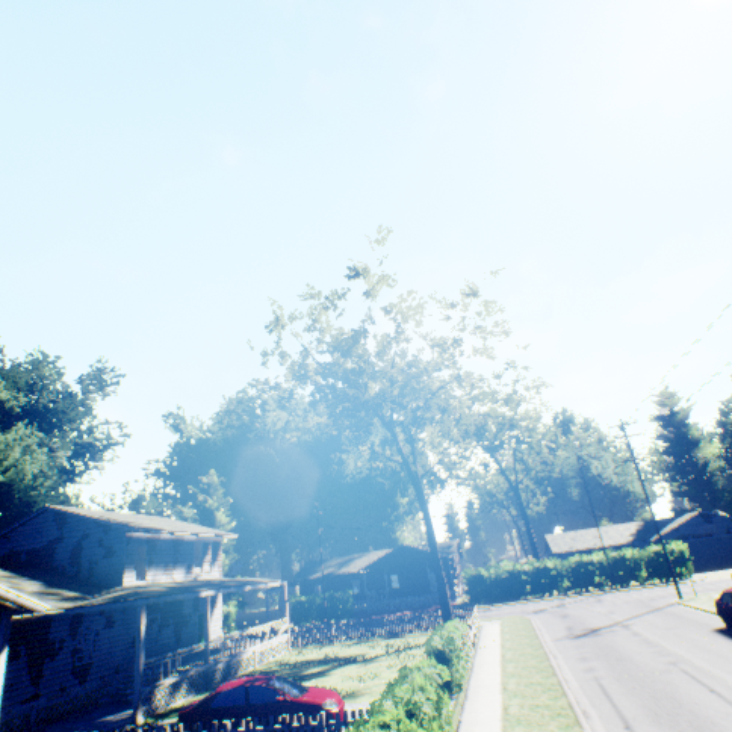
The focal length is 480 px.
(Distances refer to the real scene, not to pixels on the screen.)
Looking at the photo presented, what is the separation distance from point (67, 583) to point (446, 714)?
22163mm

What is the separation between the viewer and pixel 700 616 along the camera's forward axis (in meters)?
24.3

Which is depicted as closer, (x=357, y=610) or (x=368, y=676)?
(x=368, y=676)

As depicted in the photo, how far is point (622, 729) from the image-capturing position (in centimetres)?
1143

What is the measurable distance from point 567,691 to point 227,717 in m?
10.2

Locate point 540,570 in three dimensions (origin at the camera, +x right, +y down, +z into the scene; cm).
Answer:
(1670, 1975, 4570)

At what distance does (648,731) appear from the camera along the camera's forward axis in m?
11.1

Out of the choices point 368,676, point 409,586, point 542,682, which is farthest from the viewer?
point 409,586

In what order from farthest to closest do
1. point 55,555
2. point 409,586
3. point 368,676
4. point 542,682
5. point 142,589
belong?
point 409,586, point 55,555, point 142,589, point 368,676, point 542,682

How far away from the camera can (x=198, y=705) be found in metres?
14.4

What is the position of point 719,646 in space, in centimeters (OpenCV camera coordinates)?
(1322, 1057, 1780)

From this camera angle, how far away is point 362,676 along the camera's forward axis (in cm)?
2116

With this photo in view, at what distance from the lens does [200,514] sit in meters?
61.6

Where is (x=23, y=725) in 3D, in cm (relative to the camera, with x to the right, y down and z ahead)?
(-1502, 1585, 2112)

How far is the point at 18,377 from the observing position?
44588 millimetres

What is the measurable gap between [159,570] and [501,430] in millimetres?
42305

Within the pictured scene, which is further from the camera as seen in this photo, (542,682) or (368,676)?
(368,676)

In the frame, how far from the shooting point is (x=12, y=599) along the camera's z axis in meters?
11.9

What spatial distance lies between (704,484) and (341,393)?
6236cm

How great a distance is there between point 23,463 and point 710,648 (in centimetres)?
4085

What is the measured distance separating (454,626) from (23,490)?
33.0 metres

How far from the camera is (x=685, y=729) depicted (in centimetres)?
1089

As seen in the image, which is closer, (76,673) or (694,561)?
(76,673)
